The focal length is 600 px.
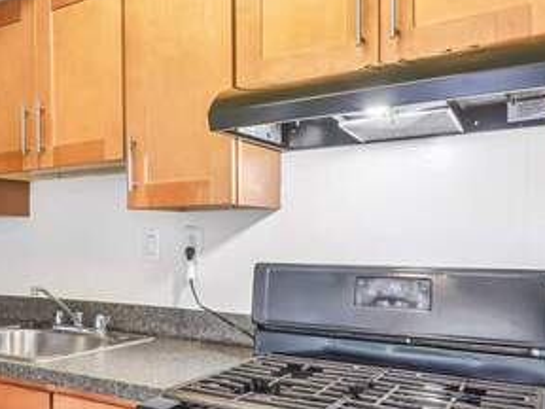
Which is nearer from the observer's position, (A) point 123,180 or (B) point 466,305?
(B) point 466,305

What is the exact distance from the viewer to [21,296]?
2365mm

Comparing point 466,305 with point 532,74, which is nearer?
point 532,74

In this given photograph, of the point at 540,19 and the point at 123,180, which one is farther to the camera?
the point at 123,180

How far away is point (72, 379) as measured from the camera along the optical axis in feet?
4.62

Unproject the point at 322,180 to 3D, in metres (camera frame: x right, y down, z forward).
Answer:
(0.14, -0.06, 1.86)

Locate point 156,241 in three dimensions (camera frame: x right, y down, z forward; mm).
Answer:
(-416, 132, 2095)

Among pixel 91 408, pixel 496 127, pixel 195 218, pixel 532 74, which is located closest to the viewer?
pixel 532 74

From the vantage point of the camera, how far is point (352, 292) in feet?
5.41

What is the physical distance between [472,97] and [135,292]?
1.34 metres

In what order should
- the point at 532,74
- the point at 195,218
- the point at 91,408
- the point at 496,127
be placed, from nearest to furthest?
the point at 532,74
the point at 91,408
the point at 496,127
the point at 195,218

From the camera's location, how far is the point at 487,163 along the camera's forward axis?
5.47 ft

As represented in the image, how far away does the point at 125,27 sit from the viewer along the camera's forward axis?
6.02 ft

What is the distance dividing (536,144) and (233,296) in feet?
3.08

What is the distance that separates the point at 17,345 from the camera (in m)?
2.20

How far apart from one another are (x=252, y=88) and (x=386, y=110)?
0.37 metres

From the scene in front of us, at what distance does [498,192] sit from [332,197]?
17.4 inches

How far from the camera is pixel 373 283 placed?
1639 millimetres

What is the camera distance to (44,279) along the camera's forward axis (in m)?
2.32

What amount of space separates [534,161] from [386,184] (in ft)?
1.18

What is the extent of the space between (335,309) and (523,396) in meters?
0.50

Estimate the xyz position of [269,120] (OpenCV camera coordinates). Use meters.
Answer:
(-0.01, -0.18, 1.40)

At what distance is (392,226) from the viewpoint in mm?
1757
